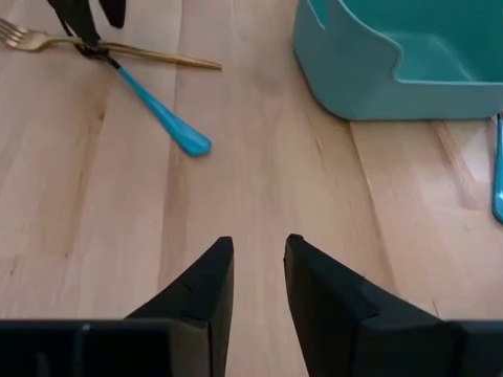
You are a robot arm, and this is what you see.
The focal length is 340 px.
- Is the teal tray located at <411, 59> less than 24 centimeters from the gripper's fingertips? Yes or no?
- no
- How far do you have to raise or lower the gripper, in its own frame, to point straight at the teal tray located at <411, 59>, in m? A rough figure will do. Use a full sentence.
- The up/down offset of the teal tray located at <411, 59> from the tool axis, in the gripper frame, is 0.06 meters up.
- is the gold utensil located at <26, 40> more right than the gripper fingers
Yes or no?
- no
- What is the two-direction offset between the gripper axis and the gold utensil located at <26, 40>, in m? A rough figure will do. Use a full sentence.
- The in-plane displacement from the gripper axis to the gold utensil located at <26, 40> amounts to 0.17 meters left and 0.07 meters up.
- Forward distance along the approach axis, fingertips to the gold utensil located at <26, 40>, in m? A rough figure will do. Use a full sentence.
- The fingertips would come level with the gold utensil located at <26, 40> after a forward move of 0.19 meters.
